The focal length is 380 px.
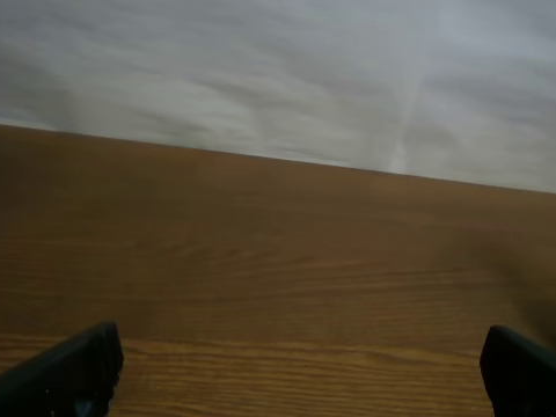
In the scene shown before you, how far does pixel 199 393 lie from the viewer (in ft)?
0.867

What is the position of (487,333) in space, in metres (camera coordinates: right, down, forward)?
(0.202, 0.120, 0.351)

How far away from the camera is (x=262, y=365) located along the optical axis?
0.952ft

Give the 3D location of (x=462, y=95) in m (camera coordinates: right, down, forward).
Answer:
(0.307, -0.187, 0.606)

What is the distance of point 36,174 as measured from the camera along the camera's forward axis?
1.615 ft

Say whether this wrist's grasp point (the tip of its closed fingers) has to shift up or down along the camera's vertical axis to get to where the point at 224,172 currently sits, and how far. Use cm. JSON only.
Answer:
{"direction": "up", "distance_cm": 9.1}

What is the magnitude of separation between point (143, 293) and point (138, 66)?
380 millimetres

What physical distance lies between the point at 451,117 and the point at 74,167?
0.589 metres

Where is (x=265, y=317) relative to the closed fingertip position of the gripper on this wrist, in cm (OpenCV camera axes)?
(-1.5, 6.1, 23.6)

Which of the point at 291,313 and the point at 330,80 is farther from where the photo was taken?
the point at 330,80

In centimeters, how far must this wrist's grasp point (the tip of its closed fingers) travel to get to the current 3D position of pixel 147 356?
22.7

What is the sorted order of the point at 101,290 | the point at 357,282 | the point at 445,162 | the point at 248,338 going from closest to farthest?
the point at 248,338, the point at 101,290, the point at 357,282, the point at 445,162

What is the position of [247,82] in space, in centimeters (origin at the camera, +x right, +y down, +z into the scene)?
(-4.7, -19.5, 58.7)

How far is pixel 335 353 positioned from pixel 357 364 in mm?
19

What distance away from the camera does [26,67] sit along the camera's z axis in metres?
0.564

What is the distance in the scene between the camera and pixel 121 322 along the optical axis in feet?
1.010

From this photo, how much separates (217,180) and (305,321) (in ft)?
0.915

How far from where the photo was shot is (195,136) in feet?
2.061

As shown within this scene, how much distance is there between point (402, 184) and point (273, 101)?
0.843ft

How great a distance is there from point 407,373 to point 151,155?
1.535ft

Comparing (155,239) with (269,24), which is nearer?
(155,239)

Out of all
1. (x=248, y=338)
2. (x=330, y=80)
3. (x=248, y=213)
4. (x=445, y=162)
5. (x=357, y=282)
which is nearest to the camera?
(x=248, y=338)

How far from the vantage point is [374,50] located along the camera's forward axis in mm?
567

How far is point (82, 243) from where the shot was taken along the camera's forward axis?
38.5 centimetres

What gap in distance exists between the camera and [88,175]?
0.508 meters

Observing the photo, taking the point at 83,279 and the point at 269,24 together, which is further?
the point at 269,24

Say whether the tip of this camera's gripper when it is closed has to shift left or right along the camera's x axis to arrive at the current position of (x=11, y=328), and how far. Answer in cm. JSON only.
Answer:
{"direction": "left", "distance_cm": 20.6}
